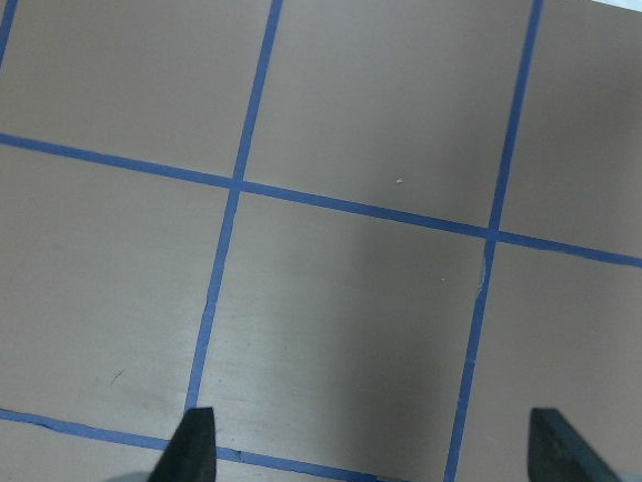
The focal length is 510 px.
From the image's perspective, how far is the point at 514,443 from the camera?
472 mm

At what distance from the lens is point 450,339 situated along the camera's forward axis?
18.68 inches

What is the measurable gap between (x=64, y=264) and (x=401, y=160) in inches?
12.77

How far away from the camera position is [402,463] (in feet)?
1.542

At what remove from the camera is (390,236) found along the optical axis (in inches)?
18.80

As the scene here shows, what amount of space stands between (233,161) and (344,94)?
121 mm

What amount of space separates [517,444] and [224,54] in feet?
1.482

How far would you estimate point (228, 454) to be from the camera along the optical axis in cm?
46.9

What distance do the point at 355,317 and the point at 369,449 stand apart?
120 millimetres

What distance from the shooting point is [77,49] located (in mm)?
482

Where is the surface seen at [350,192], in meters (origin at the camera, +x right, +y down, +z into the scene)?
(0.027, -0.045, 0.479)

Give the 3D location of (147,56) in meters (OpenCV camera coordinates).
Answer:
(-0.162, -0.173, 0.482)

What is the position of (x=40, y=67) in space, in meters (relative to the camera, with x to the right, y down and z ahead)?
(-0.261, -0.162, 0.481)

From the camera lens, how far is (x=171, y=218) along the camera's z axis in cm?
47.7

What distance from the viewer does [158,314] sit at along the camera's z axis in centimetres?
47.3

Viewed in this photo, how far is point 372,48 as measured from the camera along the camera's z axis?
19.08 inches

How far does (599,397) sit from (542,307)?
0.322ft

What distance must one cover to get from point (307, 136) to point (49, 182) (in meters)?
0.241
